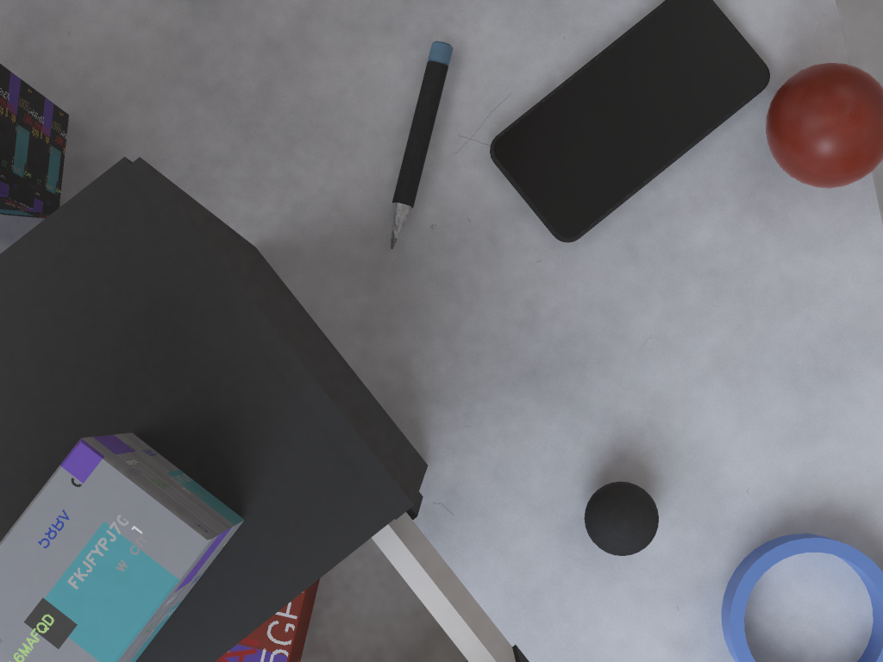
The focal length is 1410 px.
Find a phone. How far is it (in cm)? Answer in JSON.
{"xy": [629, 115], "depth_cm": 78.3}
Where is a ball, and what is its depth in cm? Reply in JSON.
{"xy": [827, 125], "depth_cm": 72.5}
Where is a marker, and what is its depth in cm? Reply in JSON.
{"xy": [420, 135], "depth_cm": 78.0}
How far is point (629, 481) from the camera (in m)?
0.782
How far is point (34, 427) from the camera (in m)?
0.490
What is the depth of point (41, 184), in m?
0.754
